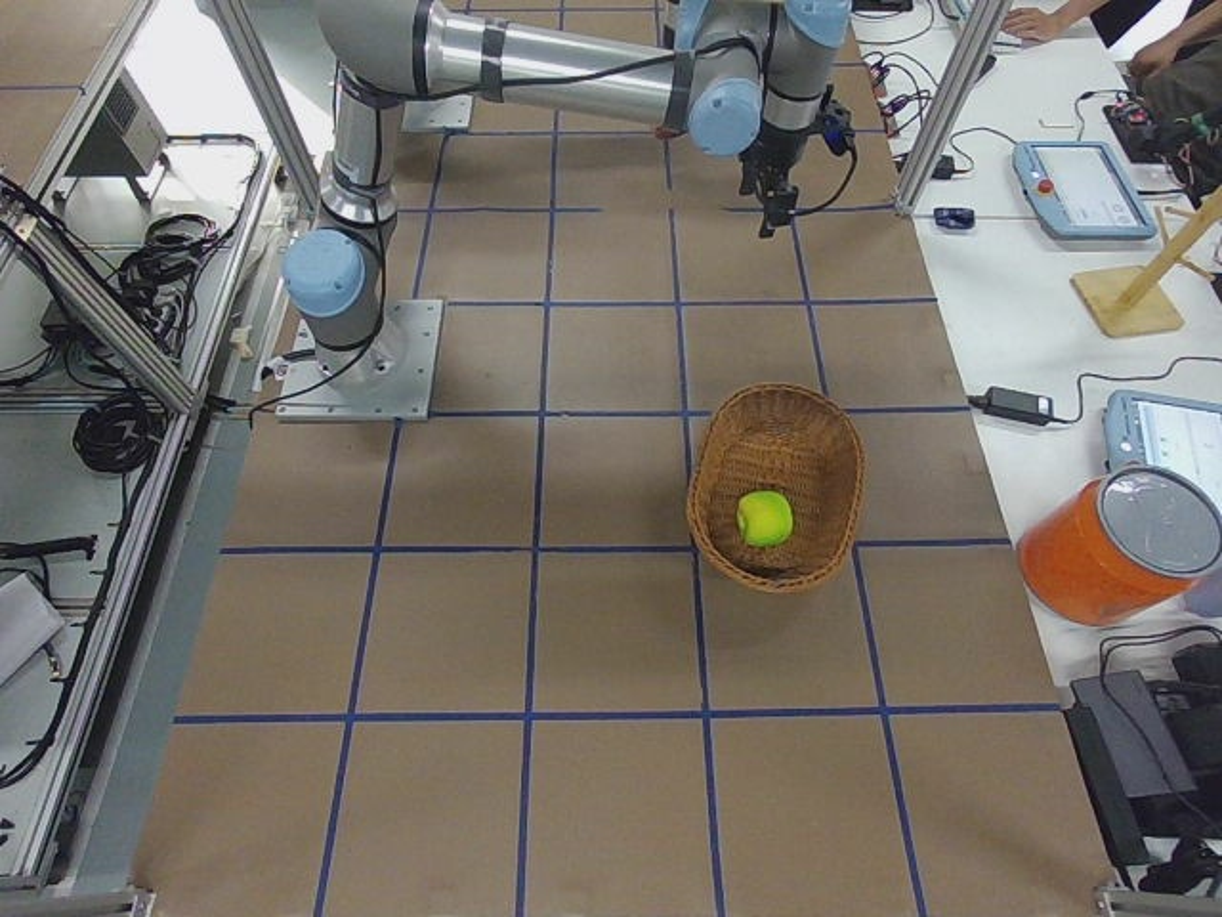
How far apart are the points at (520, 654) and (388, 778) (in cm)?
22.6
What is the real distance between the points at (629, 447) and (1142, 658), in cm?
83.8
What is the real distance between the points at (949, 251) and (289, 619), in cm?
141.9
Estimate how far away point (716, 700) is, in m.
0.953
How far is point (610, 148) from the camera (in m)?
1.510
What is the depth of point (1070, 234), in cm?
144.9
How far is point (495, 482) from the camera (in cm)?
112.0
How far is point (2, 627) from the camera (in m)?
1.628
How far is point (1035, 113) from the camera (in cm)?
169.1
